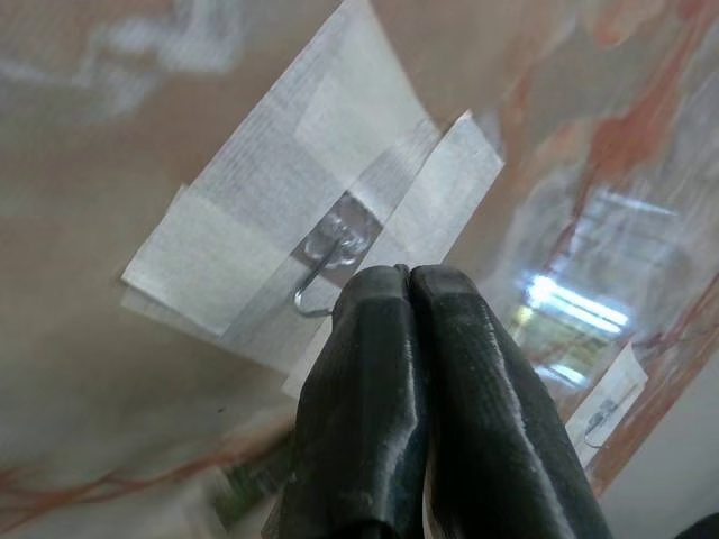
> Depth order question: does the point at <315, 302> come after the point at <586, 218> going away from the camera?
nope
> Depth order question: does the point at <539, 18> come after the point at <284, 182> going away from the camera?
yep
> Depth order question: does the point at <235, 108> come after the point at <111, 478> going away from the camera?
nope
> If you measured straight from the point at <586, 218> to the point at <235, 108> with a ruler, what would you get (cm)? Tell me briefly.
Taking depth into account, the point at <586, 218> and the point at <235, 108> are 15.6 cm apart.
